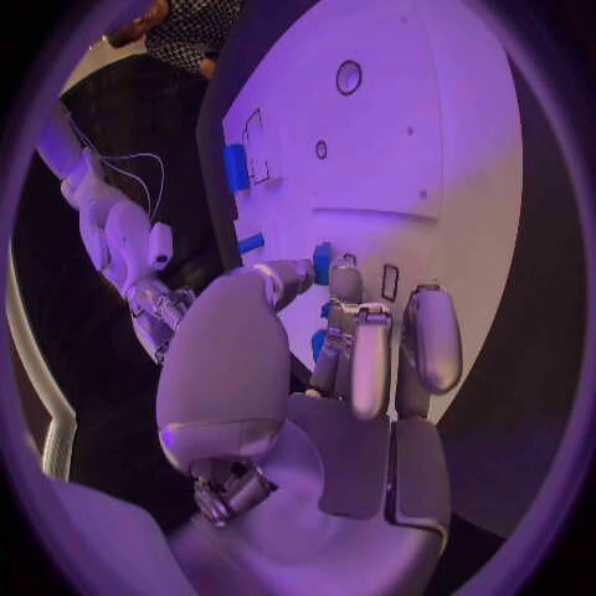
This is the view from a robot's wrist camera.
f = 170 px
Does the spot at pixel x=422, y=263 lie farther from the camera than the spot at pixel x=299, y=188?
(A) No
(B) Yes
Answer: (A)
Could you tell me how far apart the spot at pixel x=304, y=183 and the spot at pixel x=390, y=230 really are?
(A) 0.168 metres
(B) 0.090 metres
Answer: (B)
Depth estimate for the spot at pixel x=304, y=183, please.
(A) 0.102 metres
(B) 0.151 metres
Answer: (B)
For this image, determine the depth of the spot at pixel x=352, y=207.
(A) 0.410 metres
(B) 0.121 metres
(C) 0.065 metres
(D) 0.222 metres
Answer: (B)
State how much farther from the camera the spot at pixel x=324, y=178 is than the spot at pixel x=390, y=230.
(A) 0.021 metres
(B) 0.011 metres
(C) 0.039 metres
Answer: (A)
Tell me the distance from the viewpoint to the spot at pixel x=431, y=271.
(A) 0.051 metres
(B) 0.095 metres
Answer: (B)
